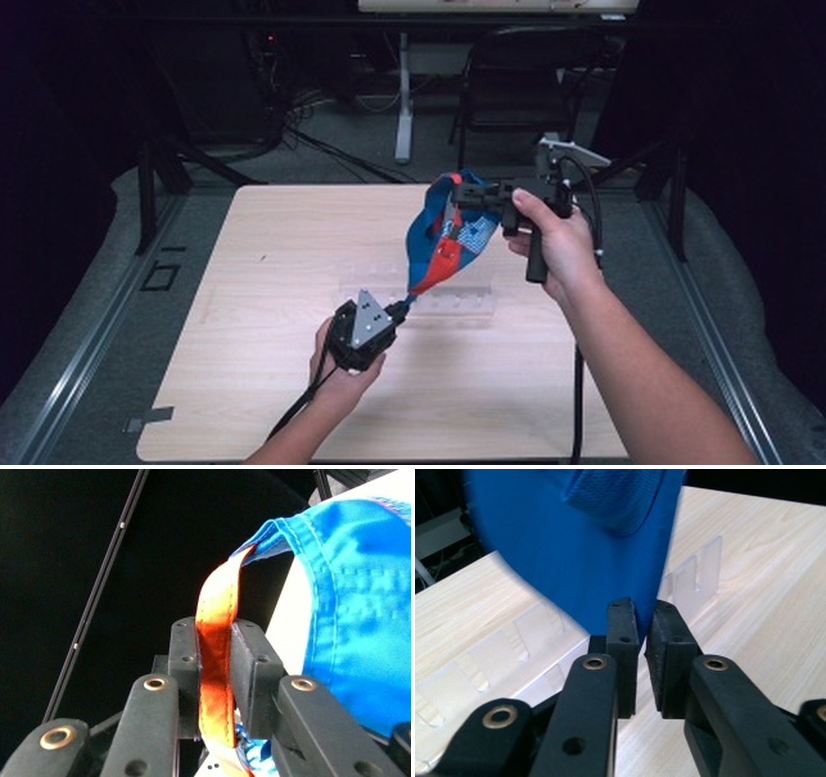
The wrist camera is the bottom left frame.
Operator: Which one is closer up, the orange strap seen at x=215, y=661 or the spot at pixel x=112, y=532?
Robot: That would be the orange strap seen at x=215, y=661.
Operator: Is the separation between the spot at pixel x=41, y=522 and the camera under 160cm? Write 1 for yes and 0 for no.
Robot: 1
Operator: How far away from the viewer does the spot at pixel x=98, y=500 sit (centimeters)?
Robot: 110.3cm from the camera.
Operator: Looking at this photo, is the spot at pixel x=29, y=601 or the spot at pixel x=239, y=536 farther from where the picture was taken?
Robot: The spot at pixel x=239, y=536 is the farther one.
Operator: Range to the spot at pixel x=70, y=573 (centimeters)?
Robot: I'd estimate 109.7cm.
